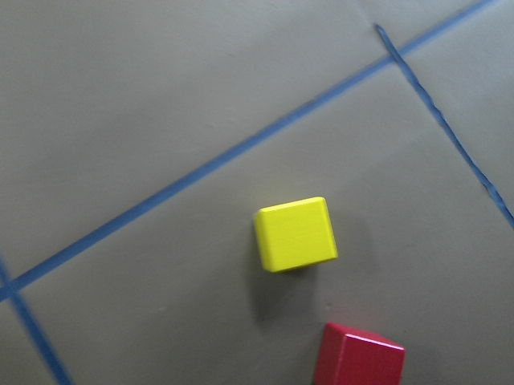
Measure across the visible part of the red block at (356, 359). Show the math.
Actual size ~ 6.4 cm
Edges: (319, 352), (400, 369)
Apparent size = sqrt((400 - 319)**2 + (369 - 352)**2) = 83 px
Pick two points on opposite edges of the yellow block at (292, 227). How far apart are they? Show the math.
Actual size ~ 4.8 cm
Edges: (287, 203), (301, 266)
Apparent size = sqrt((301 - 287)**2 + (266 - 203)**2) = 65 px
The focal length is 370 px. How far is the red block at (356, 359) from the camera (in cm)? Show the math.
Distance from the camera = focal length * actual size / apparent size = 370 * 6.4 / 83 = 28.5 cm
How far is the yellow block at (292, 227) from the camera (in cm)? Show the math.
Distance from the camera = focal length * actual size / apparent size = 370 * 4.8 / 65 = 27.3 cm
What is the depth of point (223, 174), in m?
0.330
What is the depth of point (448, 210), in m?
0.349
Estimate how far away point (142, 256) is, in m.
0.311
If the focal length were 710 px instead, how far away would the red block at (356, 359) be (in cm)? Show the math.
Distance from the camera = focal length * actual size / apparent size = 710 * 6.4 / 83 = 54.7 cm
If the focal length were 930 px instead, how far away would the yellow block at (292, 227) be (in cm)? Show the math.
Distance from the camera = focal length * actual size / apparent size = 930 * 4.8 / 65 = 68.7 cm
